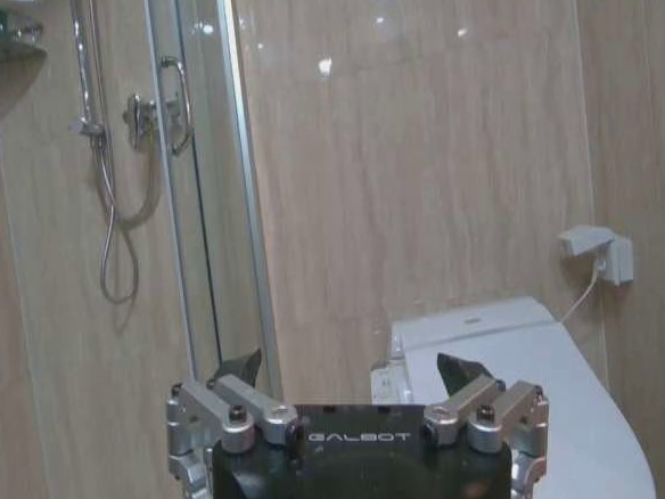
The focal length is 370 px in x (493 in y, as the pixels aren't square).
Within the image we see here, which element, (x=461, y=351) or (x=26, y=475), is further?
(x=26, y=475)

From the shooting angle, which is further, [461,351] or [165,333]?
[165,333]

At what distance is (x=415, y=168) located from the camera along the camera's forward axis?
1174 millimetres

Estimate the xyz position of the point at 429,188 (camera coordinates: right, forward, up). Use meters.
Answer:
(0.307, 1.168, 0.143)

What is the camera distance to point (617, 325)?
3.601ft

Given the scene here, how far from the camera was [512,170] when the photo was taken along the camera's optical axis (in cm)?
114.4

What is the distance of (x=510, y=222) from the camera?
1140 mm

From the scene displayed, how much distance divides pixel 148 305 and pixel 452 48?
1185 mm

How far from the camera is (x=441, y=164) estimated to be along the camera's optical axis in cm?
116.6

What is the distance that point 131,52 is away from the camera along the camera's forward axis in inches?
49.61

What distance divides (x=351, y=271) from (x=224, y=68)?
631mm

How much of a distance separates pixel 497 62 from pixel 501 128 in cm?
15.9

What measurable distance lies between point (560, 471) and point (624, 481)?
3.38 inches

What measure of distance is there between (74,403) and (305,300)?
0.855 m

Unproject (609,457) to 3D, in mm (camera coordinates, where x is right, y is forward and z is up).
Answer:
(458, 602, -258)

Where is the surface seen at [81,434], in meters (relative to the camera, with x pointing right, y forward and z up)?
(-0.865, 1.273, -0.478)

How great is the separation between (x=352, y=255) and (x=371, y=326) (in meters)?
0.179

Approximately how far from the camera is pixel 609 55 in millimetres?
1065

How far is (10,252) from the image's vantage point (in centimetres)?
129.6

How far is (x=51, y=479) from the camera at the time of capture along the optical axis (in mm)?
1284
